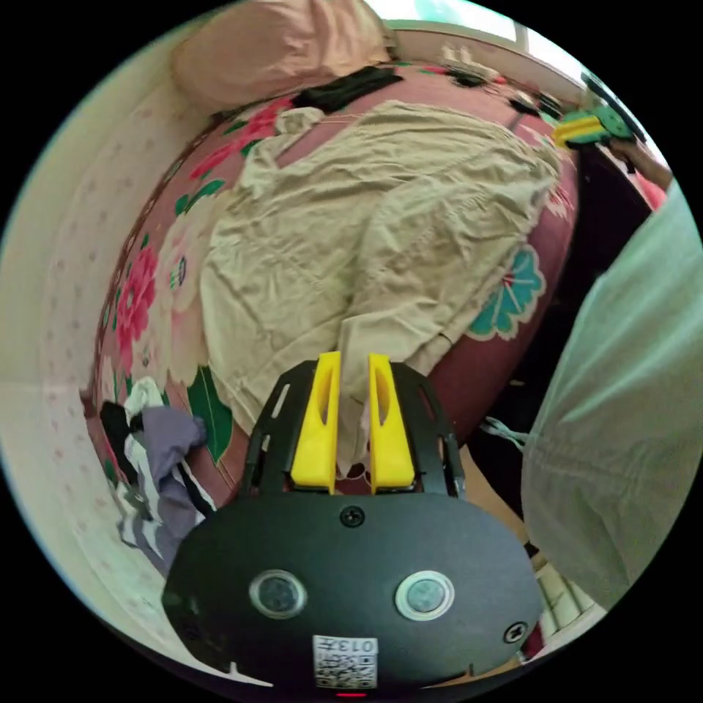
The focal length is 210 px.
<question>Guess how far the point at (324, 295) is from the lens. (Unit: cm)</question>
<answer>29.3 centimetres</answer>
<question>Please tell me the depth of the bed near (505, 307) as seen from the camera. (Unit: cm)
If something is missing from the image, reply "None".</question>
<answer>24.8 centimetres</answer>
<question>I need to know: is the point at (194, 366) nearer the camera than the point at (320, 245) is?</question>
<answer>No</answer>
